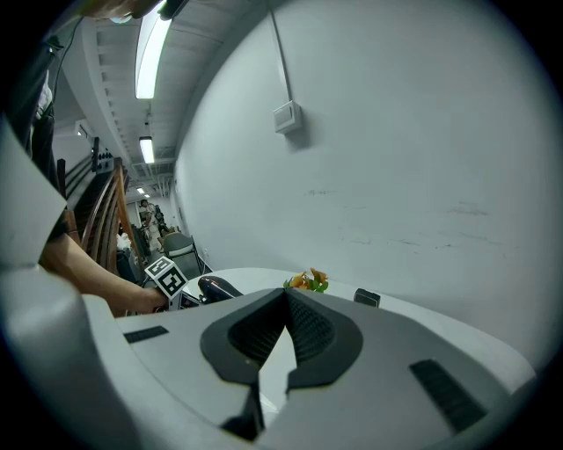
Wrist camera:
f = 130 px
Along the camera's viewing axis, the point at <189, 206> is 74.9in out.
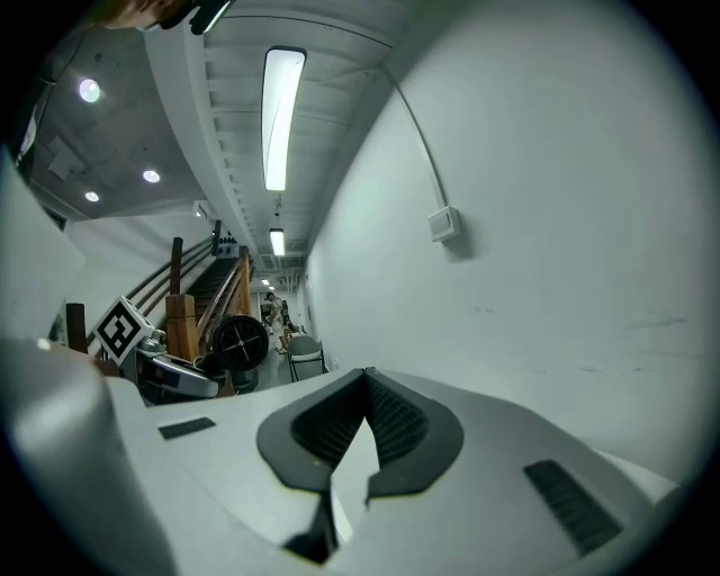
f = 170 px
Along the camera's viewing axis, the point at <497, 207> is 13.4in out.
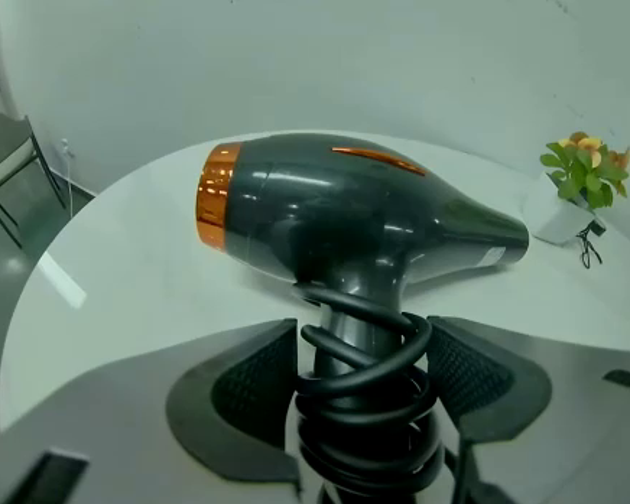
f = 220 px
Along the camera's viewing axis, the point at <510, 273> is 6.4in out.
